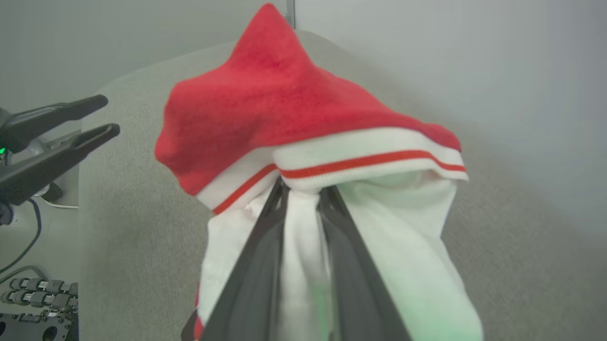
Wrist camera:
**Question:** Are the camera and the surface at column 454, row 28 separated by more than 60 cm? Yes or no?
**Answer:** no

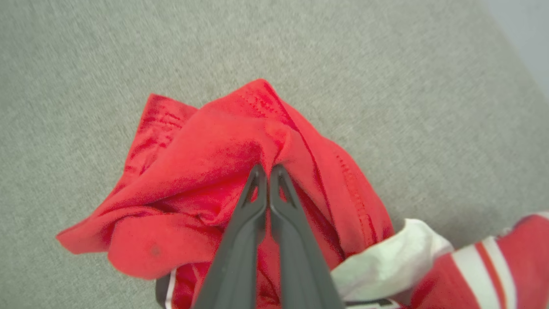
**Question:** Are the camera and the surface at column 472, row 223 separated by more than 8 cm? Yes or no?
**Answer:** yes

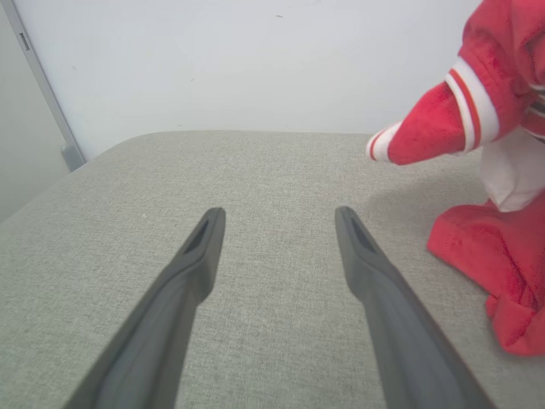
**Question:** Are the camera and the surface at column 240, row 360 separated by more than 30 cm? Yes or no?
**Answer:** no

